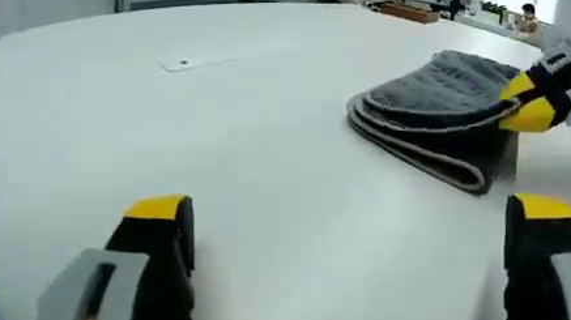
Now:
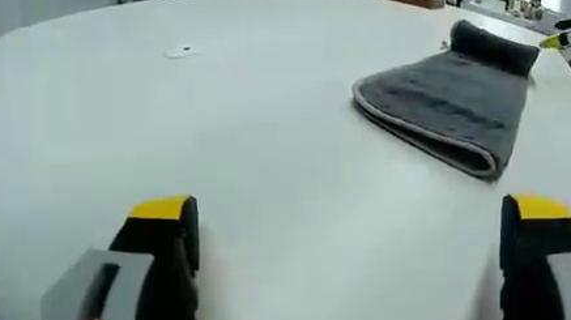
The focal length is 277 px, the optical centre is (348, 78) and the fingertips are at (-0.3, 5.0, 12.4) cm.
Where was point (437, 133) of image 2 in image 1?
[427, 149]
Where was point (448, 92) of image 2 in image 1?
[440, 107]
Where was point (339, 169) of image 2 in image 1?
[333, 182]
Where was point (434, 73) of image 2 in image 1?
[427, 89]
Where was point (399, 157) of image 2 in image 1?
[391, 171]
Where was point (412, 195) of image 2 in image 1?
[406, 209]
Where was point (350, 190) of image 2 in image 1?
[345, 202]
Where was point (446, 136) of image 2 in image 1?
[436, 152]
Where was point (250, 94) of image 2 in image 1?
[247, 108]
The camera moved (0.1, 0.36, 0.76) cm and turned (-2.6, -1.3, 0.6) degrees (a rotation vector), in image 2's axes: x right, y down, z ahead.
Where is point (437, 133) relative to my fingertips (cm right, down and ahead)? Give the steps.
Same point in image 1: (427, 149)
Lens distortion: small
Without the rotation = (427, 149) rotated by (2.6, 1.3, -0.6) degrees = (434, 135)
Disparity in x = 434 - 437 = -3 px, too small to triangulate
Depth by eye ≈ 21.0 cm
Right of the camera ≈ 7.1 cm
Down from the camera ≈ 4.4 cm
From the fingertips = (right, down, depth) - fingertips = (7.1, 4.4, 21.0) - (-0.3, 5.0, 12.4) = (7.4, -0.6, 8.6) cm
Between the fingers? no
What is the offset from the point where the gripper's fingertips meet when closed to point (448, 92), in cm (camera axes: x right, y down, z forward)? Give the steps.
Same point in image 1: (440, 107)
Lens distortion: small
Without the rotation = (440, 107) rotated by (2.6, 1.3, -0.6) degrees = (447, 94)
Disparity in y = 94 - 92 = 2 px, too small to triangulate
Depth by eye ≈ 29.8 cm
Right of the camera ≈ 11.4 cm
Down from the camera ≈ 1.5 cm
From the fingertips = (right, down, depth) - fingertips = (11.4, 1.5, 29.8) - (-0.3, 5.0, 12.4) = (11.7, -3.5, 17.4) cm
Between the fingers? no
